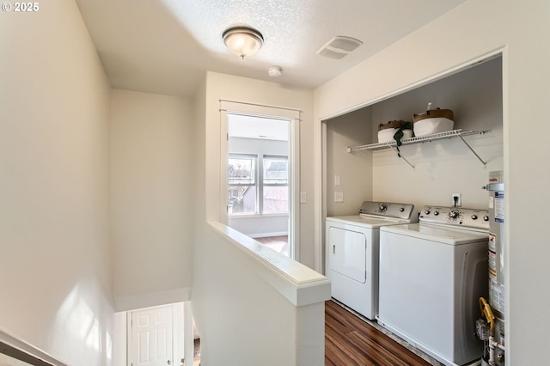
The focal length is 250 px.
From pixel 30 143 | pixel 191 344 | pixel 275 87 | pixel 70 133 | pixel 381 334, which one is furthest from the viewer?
pixel 191 344

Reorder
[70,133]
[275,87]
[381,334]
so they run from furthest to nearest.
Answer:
1. [275,87]
2. [381,334]
3. [70,133]

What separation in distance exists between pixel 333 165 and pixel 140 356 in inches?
190

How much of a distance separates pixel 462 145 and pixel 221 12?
2267 mm

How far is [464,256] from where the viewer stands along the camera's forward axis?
1.74 metres

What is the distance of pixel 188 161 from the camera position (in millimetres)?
3365

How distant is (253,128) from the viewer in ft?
17.1

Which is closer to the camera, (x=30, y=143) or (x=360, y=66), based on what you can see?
(x=30, y=143)

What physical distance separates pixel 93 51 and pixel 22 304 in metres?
1.94

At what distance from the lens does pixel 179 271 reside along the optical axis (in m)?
3.32

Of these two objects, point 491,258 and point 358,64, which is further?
point 358,64

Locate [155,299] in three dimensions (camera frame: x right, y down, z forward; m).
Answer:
(-1.51, 1.48, 3.19)

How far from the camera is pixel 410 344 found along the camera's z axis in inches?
79.0

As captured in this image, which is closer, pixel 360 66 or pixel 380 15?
pixel 380 15

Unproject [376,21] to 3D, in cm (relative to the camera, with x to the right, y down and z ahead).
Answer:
(70, -111, 172)

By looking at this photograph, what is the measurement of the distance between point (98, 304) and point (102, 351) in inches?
20.4

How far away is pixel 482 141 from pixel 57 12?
305 cm

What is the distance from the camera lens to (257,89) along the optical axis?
2.72m

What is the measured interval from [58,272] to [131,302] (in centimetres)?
207

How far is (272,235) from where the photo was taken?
21.7 feet

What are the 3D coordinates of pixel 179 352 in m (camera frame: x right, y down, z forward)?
(-1.84, 3.25, 4.82)

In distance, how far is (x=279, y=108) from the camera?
2.81m

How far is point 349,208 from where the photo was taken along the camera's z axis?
10.3 feet
